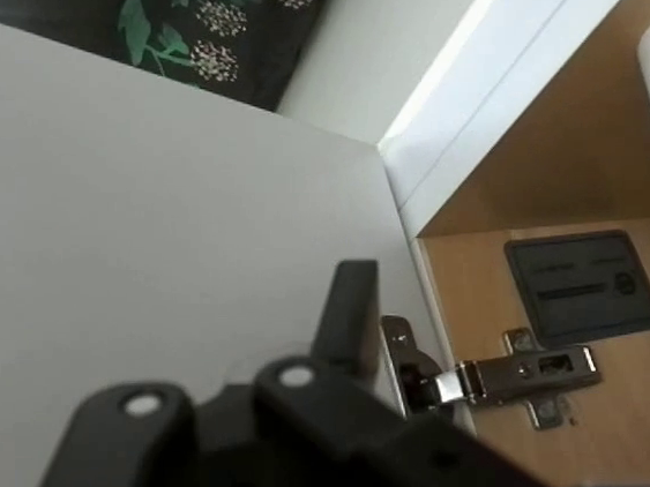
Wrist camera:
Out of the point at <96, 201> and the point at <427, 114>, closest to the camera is the point at <96, 201>.
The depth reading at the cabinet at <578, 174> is 0.382 meters.
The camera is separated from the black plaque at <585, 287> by 0.415 meters.
